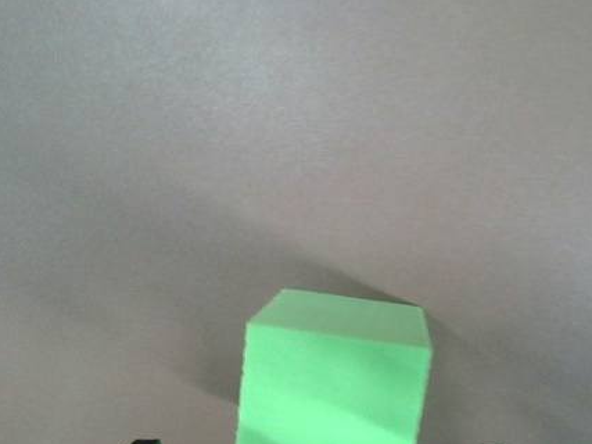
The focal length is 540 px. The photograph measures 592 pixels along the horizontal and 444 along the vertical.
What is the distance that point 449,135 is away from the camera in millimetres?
217

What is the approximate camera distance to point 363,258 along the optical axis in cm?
22.7

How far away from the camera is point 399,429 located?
0.168 m

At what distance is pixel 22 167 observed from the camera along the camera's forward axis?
25.0cm

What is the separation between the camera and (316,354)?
17.2 centimetres

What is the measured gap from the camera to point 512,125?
0.697 ft

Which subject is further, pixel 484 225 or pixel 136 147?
pixel 136 147

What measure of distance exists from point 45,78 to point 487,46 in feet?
0.605

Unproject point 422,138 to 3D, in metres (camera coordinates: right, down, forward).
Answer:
(0.052, -0.034, 0.219)

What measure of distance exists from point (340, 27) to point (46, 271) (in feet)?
0.546

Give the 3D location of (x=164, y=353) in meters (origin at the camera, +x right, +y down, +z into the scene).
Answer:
(-0.059, 0.059, 0.246)

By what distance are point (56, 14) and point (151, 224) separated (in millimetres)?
94

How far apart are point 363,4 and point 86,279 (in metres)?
0.167

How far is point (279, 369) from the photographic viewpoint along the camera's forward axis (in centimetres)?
17.4

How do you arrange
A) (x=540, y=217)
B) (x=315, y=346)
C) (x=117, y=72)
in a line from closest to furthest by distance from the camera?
(x=315, y=346)
(x=540, y=217)
(x=117, y=72)

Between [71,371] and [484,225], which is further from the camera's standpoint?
[71,371]

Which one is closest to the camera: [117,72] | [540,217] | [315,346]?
[315,346]

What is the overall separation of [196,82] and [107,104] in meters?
0.040

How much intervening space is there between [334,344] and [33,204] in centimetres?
15.7

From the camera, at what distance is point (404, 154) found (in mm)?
221

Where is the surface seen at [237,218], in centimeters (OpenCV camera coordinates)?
(-2.4, -0.1, 23.5)

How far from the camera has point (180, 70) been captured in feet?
0.768
